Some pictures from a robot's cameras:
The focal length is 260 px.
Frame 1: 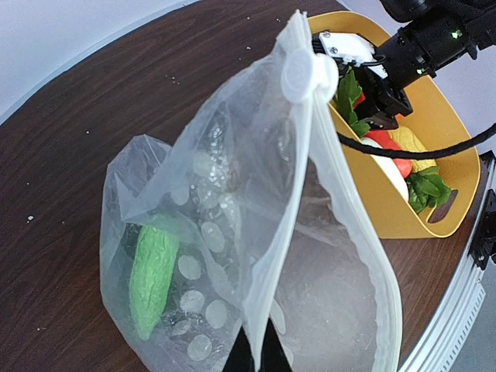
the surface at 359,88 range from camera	0.255 metres
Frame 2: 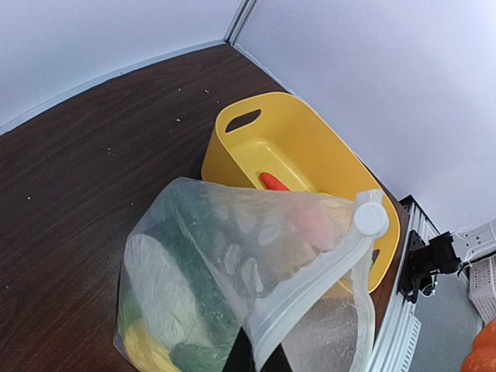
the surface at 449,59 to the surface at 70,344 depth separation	0.205 metres
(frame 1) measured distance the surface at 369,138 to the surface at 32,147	0.476 metres
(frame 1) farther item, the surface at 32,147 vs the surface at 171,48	the surface at 171,48
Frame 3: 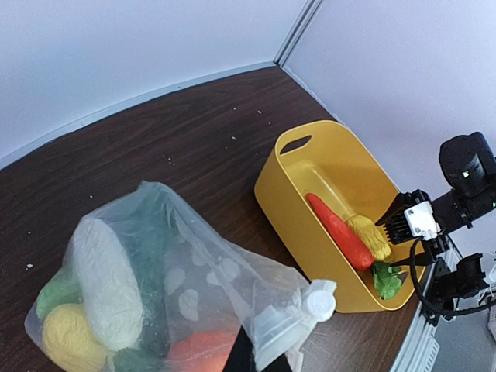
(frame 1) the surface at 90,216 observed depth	0.272 metres
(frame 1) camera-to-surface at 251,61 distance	0.377 metres
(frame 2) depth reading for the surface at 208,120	0.468 metres
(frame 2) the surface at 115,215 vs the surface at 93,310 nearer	the surface at 93,310
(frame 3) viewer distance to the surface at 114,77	0.389 metres
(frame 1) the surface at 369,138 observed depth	0.331 metres
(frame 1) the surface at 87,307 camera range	0.245 metres
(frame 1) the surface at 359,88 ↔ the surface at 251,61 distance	0.195 metres
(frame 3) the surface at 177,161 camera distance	0.422 metres
